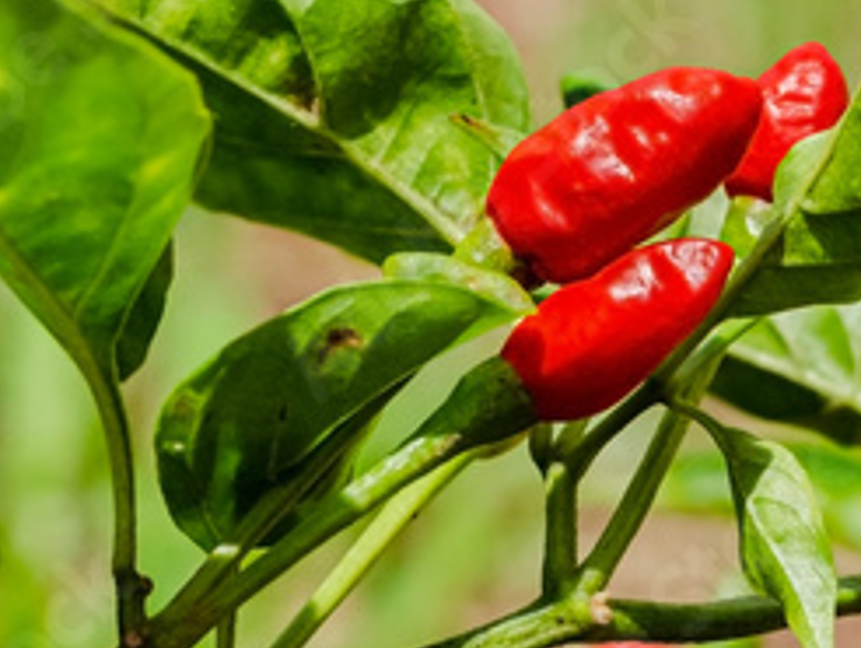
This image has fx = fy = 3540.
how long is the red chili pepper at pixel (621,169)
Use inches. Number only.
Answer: 0.9
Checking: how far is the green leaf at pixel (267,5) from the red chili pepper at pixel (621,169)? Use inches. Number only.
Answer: 1.4
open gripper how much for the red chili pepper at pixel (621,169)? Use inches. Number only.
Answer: 0.4
